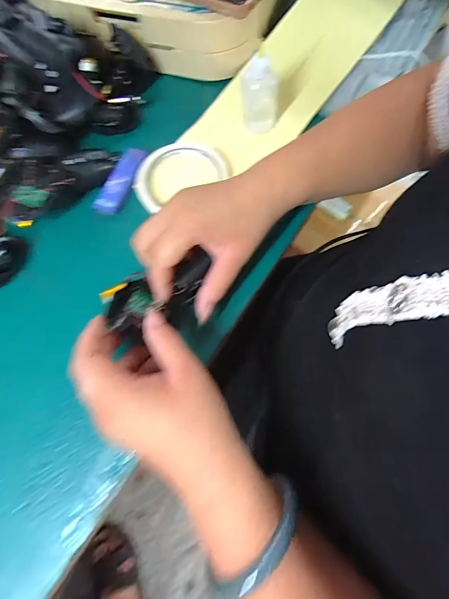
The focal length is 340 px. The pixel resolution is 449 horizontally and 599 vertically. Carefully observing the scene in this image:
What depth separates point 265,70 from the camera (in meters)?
0.286

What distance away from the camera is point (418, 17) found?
0.377m

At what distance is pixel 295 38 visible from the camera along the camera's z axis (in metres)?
0.364

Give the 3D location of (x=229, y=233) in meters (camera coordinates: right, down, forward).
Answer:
(0.004, -0.056, 0.260)

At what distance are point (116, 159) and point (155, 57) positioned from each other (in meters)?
0.144

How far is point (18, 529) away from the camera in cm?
29.4

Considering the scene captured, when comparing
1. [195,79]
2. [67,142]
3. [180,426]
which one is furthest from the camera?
[195,79]

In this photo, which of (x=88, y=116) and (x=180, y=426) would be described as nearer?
(x=180, y=426)

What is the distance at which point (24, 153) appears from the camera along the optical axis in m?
0.322

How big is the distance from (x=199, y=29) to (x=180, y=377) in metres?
0.350

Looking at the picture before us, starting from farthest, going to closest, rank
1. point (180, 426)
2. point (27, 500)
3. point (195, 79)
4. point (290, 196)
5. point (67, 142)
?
point (195, 79), point (67, 142), point (27, 500), point (290, 196), point (180, 426)

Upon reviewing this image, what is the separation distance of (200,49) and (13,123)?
217 mm

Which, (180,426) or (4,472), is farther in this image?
(4,472)

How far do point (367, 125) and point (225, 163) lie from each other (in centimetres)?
14.9

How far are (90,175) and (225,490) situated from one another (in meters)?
0.303

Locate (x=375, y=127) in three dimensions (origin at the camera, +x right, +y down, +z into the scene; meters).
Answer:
(0.137, -0.158, 0.276)

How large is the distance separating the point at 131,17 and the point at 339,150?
0.938ft

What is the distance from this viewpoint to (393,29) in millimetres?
377

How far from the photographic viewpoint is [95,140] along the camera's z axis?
35.6 cm

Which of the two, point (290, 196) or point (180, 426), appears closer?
point (180, 426)

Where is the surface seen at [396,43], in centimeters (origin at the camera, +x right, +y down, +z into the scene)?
(22.1, -32.9, 36.6)

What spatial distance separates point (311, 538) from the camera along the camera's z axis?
253mm

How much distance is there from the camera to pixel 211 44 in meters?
0.332
